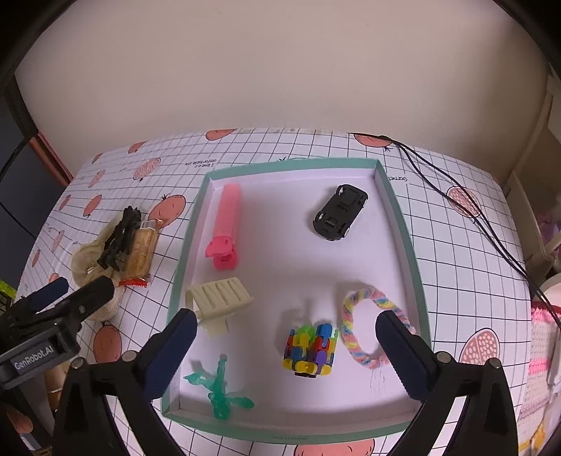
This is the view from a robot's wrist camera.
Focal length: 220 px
**Relative to the photo, should the multicolour block toy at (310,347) be pushed down or up so it arrives at the black toy car?**
up

**Robot gripper fingers open to 2 inches: is the black toy car narrow enough to fit between them?**
Yes

